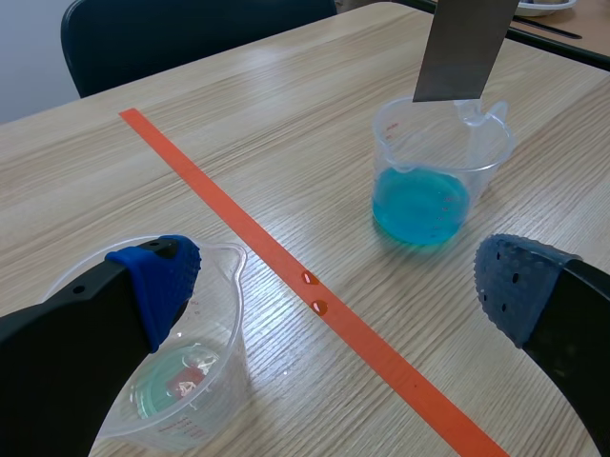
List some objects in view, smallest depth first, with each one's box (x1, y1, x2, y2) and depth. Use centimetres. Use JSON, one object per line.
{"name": "orange tape strip", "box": [120, 109, 508, 457], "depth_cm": 21.0}
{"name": "clear plastic measuring cup", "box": [43, 236, 248, 451], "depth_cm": 22.0}
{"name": "clear plastic measuring cup", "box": [373, 97, 515, 245], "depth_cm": 27.0}
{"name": "dark chair", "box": [61, 0, 336, 97], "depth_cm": 48.1}

